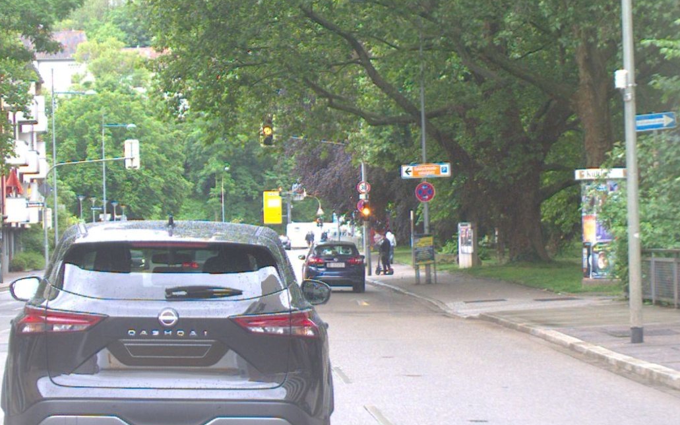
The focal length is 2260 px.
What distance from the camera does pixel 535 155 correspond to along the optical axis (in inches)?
2701

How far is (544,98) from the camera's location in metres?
67.7

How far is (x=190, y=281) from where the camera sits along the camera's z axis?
37.8 ft

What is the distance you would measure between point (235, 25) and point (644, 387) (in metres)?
44.8

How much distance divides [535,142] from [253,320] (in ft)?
225

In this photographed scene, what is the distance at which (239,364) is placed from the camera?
11470 mm

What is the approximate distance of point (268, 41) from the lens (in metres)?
78.3

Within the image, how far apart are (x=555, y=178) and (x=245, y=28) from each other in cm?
1614

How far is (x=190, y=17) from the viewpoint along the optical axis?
65550 millimetres

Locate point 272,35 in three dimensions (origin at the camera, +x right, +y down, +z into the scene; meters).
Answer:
(-2.36, -6.07, 78.41)

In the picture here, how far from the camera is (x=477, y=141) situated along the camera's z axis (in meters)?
78.3

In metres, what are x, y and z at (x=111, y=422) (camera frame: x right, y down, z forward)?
(-1.15, 1.06, 11.37)

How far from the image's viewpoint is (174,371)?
1150cm

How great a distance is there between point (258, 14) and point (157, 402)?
187 feet

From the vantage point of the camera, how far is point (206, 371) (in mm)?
11520

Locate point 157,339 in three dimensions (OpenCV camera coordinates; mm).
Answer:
(-921, 638, 11396)

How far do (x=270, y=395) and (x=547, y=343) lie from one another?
19.5 m
